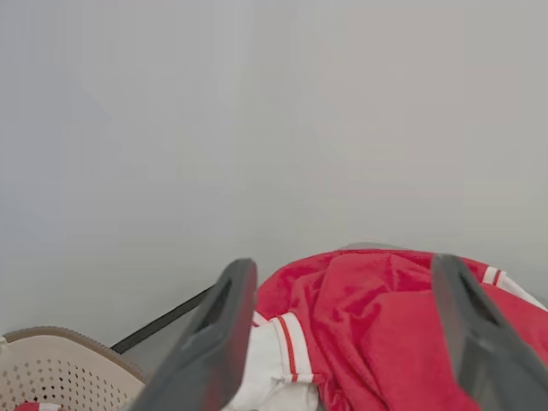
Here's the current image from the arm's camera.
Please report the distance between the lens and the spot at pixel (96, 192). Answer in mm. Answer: 670 millimetres
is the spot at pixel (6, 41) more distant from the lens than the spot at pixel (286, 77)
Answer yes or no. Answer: no
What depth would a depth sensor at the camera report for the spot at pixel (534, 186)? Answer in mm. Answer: 523 millimetres
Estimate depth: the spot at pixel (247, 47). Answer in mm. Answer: 748 millimetres
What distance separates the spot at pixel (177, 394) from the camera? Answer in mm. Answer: 72 millimetres
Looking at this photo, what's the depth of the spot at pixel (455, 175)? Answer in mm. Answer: 584 millimetres
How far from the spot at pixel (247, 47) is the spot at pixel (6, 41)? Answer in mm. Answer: 346 millimetres
